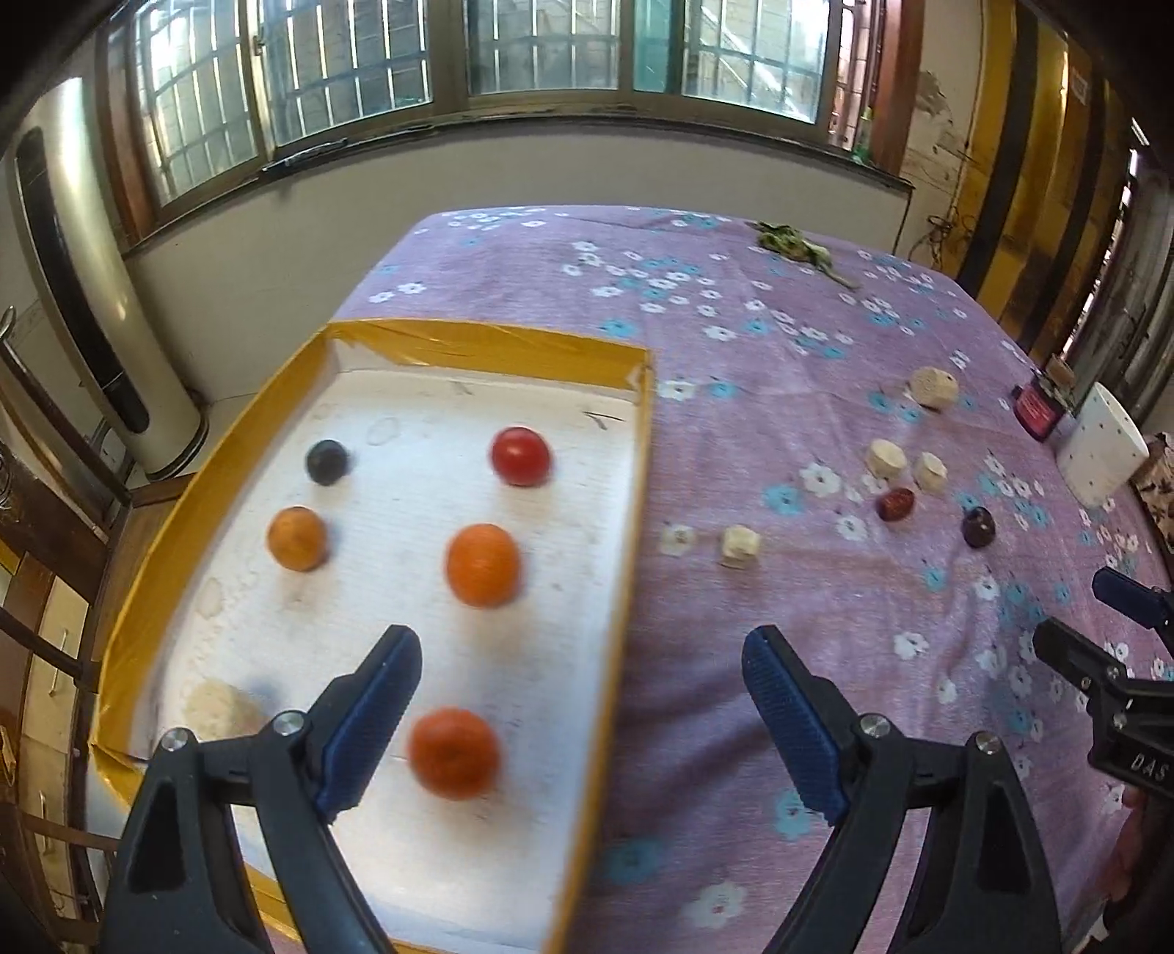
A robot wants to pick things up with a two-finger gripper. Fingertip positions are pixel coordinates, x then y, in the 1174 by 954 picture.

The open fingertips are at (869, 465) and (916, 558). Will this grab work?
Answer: No

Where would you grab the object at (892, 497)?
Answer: [[848, 510], [929, 504]]

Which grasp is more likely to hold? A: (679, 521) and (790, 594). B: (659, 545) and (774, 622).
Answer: A

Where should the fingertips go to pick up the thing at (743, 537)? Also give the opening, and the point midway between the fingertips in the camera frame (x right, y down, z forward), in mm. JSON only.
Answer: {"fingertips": [[703, 531], [772, 573]], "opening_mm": 40, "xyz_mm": [77, 23, 209]}

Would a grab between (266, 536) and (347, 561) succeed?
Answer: Yes

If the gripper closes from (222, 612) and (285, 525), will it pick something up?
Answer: No

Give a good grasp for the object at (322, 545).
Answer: [[268, 581], [342, 514]]

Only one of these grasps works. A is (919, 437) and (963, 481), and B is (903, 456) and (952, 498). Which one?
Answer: B

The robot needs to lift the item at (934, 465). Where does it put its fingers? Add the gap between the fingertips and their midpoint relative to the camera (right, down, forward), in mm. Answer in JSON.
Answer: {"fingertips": [[903, 454], [950, 502]], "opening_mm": 49, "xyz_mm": [238, -19, 241]}

